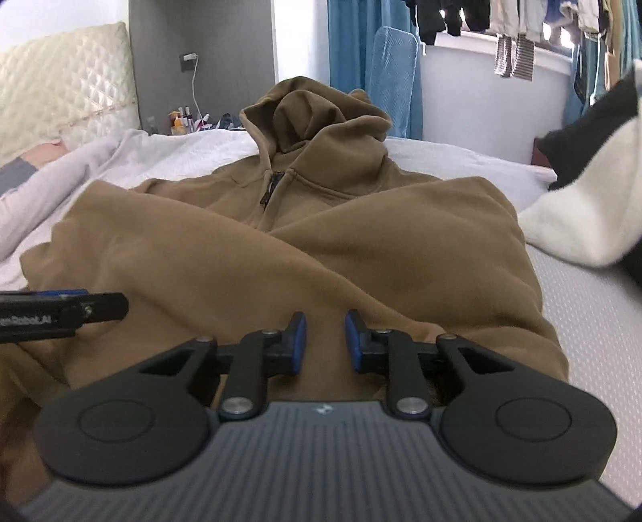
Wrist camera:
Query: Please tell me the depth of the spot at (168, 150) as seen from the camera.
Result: about 63.4 cm
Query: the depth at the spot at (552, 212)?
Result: about 25.5 cm
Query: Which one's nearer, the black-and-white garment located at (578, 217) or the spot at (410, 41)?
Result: the black-and-white garment located at (578, 217)
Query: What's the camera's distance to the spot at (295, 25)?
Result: about 117.2 cm
